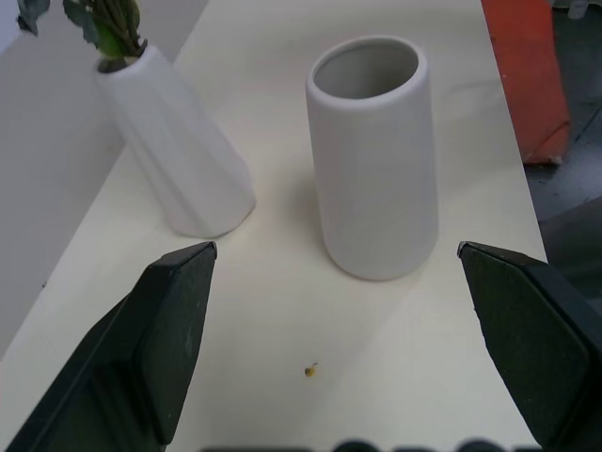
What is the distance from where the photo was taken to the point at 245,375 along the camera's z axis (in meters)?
0.235

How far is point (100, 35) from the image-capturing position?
19.1 centimetres

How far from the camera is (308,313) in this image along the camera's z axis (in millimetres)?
251

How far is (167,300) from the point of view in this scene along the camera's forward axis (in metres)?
0.069

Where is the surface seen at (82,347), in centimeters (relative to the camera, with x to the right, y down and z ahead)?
(-3.6, 2.0, 6.1)

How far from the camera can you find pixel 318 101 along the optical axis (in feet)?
0.545

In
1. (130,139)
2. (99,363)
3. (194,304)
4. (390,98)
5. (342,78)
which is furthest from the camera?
(130,139)

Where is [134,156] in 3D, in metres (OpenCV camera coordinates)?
(-0.111, -0.048, 0.246)

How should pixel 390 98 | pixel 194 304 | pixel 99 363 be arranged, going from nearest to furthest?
1. pixel 99 363
2. pixel 194 304
3. pixel 390 98

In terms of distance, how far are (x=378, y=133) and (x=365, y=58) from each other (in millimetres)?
49

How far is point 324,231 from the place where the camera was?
24.7 cm

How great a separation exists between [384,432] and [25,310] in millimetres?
294

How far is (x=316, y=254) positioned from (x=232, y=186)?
0.260 ft

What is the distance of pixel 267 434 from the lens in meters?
0.213

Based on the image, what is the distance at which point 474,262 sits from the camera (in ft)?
0.312

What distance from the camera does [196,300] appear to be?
0.086 meters

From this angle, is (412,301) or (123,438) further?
(412,301)

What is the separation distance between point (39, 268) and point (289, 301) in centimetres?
23.3

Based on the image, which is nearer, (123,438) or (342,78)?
(123,438)

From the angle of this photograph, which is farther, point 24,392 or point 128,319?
point 24,392

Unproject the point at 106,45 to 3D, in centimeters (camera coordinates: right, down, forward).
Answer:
(-10.5, -9.9, 19.7)

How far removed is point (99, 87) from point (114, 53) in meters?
0.021

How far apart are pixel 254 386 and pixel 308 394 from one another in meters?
0.034
